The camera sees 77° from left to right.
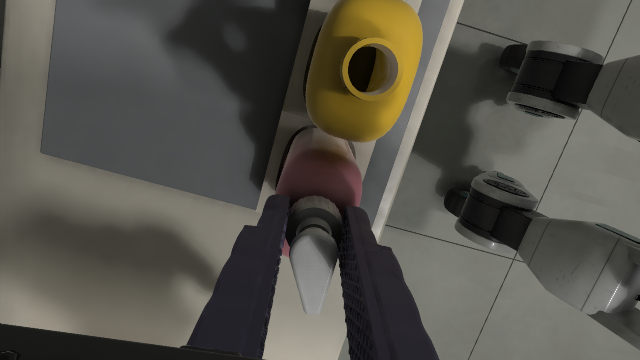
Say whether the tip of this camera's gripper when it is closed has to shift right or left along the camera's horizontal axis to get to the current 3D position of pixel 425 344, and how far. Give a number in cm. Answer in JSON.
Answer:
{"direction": "right", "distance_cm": 3.0}

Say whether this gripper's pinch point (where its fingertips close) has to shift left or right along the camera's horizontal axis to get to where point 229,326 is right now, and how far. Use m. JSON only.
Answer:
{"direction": "left", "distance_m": 0.019}

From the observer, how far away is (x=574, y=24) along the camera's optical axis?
3.519 ft

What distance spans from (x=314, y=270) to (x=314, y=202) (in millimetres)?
36

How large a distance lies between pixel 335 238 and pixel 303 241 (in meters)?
0.03

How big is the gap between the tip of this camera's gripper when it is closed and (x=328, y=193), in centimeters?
1.7

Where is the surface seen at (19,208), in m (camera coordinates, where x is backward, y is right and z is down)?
(-0.357, -0.268, 0.025)

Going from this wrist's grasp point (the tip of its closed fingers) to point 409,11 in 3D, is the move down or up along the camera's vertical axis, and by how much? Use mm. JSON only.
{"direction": "up", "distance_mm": 93}

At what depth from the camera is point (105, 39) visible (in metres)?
0.31

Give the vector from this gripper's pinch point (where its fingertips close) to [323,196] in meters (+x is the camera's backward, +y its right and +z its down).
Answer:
(-0.001, 0.005, -0.013)

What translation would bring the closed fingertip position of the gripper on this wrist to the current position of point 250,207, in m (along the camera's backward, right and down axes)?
(-0.143, -0.058, 0.002)

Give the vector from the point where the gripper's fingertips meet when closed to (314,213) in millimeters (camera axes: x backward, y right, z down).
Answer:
(17, 0, -6)

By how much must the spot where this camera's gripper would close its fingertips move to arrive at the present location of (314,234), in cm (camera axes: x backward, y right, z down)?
(3.9, 0.1, 0.1)

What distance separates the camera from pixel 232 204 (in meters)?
0.36

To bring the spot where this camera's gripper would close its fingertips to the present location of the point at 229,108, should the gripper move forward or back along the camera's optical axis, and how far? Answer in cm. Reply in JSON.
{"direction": "forward", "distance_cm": 12.0}

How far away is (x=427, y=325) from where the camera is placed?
1.32 m

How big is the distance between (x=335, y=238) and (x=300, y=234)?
0.094 ft

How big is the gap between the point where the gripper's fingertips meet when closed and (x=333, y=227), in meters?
0.02

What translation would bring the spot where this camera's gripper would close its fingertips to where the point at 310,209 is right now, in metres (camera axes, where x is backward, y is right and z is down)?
(0.017, -0.002, -0.008)

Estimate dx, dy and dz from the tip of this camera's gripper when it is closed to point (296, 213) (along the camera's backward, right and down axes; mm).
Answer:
(17, -8, -6)
